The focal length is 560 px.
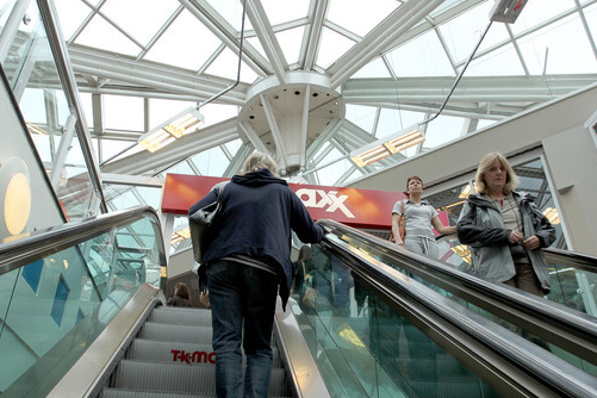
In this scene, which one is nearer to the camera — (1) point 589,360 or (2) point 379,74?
(1) point 589,360

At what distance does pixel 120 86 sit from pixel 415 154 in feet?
29.9

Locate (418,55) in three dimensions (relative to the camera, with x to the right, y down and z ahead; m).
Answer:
(3.32, -3.96, 15.73)

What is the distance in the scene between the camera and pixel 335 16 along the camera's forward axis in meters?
15.9

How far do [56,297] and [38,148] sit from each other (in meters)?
2.74

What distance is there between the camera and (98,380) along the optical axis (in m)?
2.98

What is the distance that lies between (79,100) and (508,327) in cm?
581

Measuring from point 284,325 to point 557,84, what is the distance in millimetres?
9787

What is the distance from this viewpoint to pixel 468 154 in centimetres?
1204

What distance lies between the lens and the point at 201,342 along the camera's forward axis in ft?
14.1

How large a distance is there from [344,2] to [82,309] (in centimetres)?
1366

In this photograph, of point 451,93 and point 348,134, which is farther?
point 348,134

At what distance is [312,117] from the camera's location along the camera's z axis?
16.5 metres

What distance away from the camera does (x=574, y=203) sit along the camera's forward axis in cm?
1007

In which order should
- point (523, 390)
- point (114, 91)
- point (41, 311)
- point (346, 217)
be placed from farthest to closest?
1. point (114, 91)
2. point (346, 217)
3. point (41, 311)
4. point (523, 390)

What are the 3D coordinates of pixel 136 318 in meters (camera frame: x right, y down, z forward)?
(-1.33, 0.98, 4.46)

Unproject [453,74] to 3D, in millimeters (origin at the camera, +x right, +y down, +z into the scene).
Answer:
(3932, -3157, 14464)

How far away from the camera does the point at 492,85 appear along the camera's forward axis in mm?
13167

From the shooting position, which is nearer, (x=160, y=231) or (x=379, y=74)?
(x=160, y=231)

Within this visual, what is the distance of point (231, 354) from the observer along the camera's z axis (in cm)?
296

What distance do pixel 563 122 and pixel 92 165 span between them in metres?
8.55

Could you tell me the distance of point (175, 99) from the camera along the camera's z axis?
17741 millimetres

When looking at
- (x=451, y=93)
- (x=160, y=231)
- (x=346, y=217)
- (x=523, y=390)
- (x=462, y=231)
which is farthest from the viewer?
(x=451, y=93)
